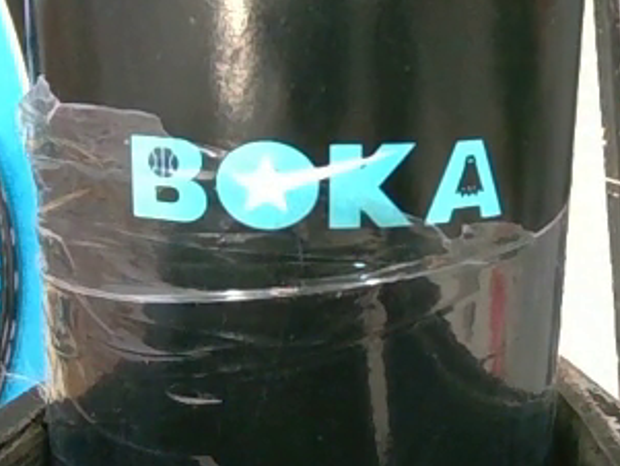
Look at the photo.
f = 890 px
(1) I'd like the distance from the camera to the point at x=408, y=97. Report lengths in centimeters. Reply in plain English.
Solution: The distance between the lens and the point at x=408, y=97 is 7.8 cm.
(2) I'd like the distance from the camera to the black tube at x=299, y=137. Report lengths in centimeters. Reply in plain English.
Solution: The distance between the lens and the black tube at x=299, y=137 is 7.8 cm.
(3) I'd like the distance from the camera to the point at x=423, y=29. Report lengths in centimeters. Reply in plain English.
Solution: The distance between the lens and the point at x=423, y=29 is 7.7 cm.
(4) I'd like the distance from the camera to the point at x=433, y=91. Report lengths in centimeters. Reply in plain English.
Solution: The distance between the lens and the point at x=433, y=91 is 7.9 cm.
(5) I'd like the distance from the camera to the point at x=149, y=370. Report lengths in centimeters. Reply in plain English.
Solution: The distance between the lens and the point at x=149, y=370 is 8.6 cm.
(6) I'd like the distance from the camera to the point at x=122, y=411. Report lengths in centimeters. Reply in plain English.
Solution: The distance between the lens and the point at x=122, y=411 is 8.9 cm.
